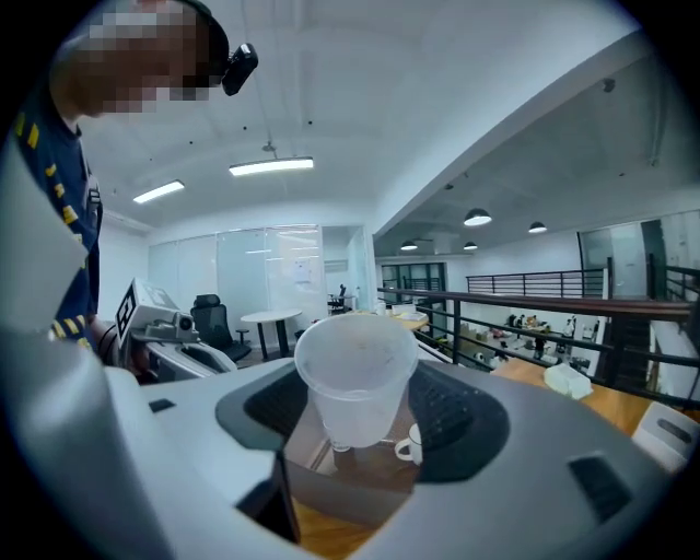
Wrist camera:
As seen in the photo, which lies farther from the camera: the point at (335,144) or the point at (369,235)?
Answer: point at (369,235)
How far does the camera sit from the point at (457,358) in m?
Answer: 1.37
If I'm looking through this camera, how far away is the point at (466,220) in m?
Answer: 2.68
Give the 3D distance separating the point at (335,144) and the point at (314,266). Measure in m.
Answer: 2.24
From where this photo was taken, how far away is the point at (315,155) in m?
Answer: 2.50
